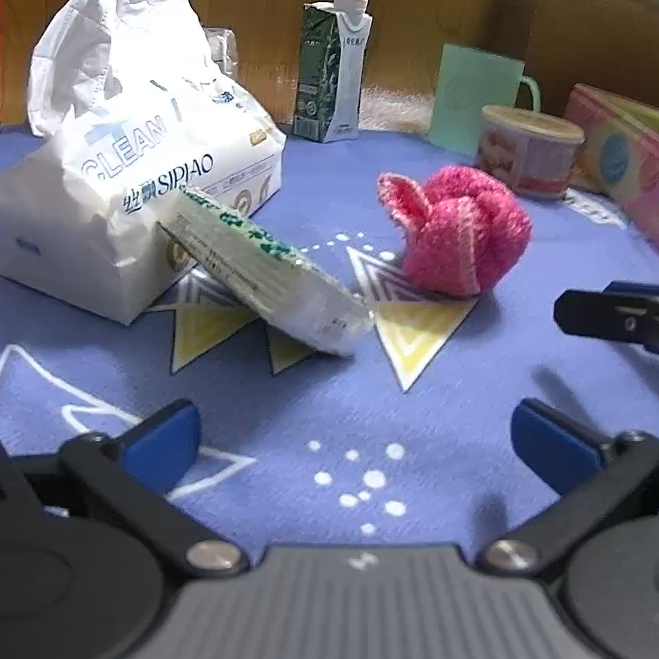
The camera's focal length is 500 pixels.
Find the lidded round tub and give the pixel. Format: JSON
Answer:
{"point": [529, 151]}
Point to a bigger white tissue bag. Format: JSON
Answer:
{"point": [126, 167]}
Do you have the small green-and-white tissue pack in sight? Format: JSON
Answer:
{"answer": true}
Give a pixel on the green-and-white drink carton, and its distance along the optical axis in mm. Format: JSON
Answer:
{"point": [333, 68], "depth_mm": 391}
